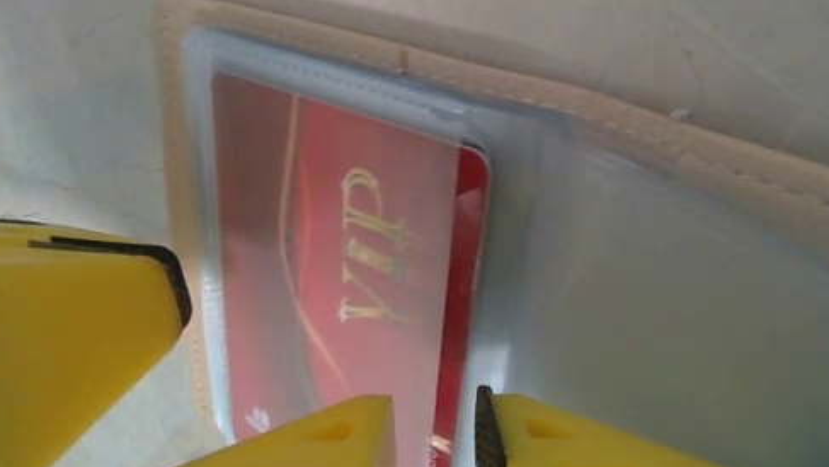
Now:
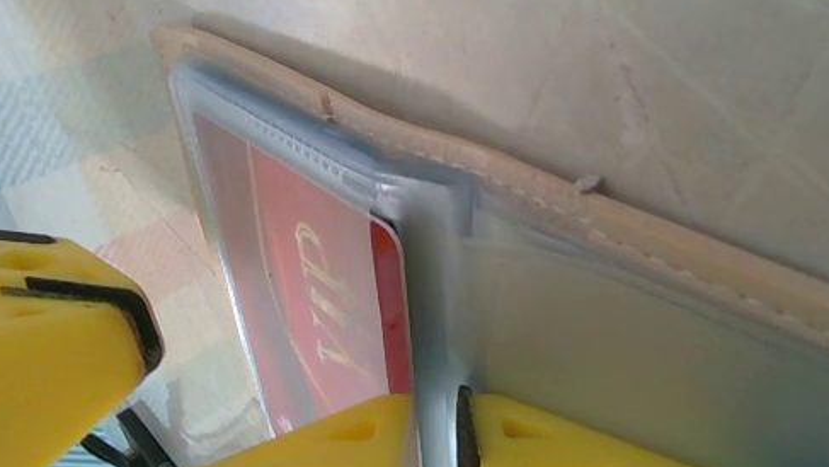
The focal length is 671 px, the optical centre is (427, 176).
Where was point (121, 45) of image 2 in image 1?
[82, 73]
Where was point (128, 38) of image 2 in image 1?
[94, 65]
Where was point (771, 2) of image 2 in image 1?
out of view
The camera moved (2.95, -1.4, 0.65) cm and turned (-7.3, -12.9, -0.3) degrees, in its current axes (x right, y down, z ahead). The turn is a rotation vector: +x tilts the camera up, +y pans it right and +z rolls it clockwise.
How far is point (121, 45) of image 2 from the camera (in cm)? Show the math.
In image 1: (82, 73)
Lens distortion: small
With the camera's turn undone = (82, 73) rotated by (7.3, 12.9, 0.3) degrees = (250, -6)
Disparity in x = 250 - 121 = 129 px
Pixels from centre = 250 - 427 = -177 px
Depth = (focal length * move right - pixels from centre * move ahead) / disparity = (671 * 2.95 - (-177) * 0.65) / 129 = (1979.45 - (-115.05)) / 129 = 2094.5 / 129 = 16.2 cm
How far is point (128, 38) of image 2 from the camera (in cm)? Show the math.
In image 1: (94, 65)
Lens distortion: small
With the camera's turn undone = (94, 65) rotated by (7.3, 12.9, 0.3) degrees = (260, -14)
Disparity in x = 260 - 128 = 132 px
Pixels from centre = 260 - 427 = -167 px
Depth = (focal length * move right - pixels from centre * move ahead) / disparity = (671 * 2.95 - (-167) * 0.65) / 132 = (1979.45 - (-108.55)) / 132 = 2088 / 132 = 15.8 cm
